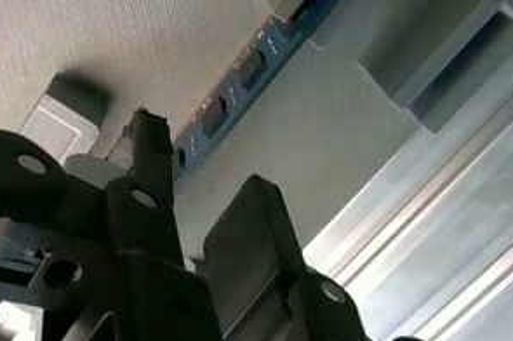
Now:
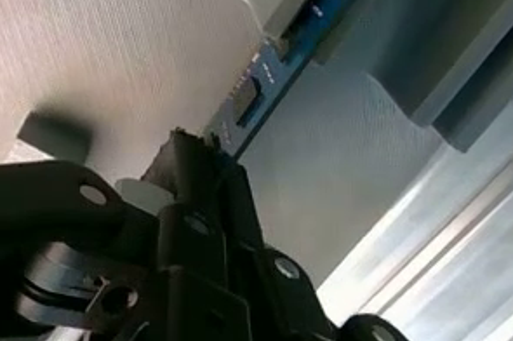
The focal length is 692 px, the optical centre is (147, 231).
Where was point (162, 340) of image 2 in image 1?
moved
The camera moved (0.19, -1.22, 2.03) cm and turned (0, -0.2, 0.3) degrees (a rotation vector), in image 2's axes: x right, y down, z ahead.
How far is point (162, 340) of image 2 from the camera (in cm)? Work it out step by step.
Match in image 1: it moved, so can't triangulate
Estimated depth ≈ 8.9 cm
